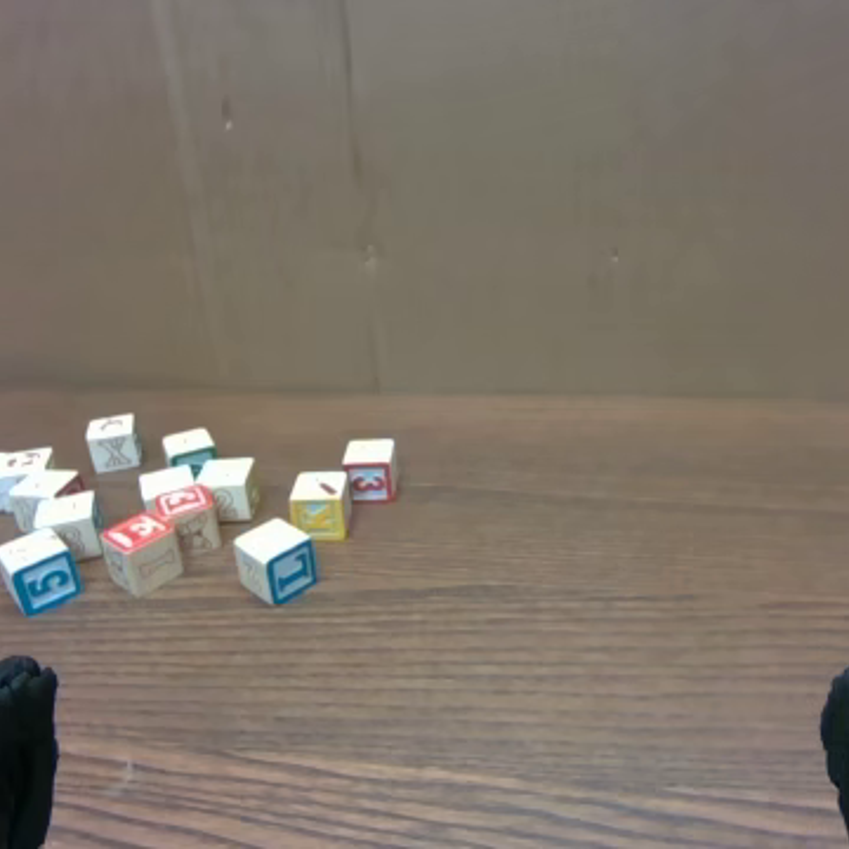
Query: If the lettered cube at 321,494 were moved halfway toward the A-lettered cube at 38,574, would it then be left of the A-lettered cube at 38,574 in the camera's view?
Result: No.
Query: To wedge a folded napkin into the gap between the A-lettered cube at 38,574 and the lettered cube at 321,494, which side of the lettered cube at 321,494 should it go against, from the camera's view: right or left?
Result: Left.
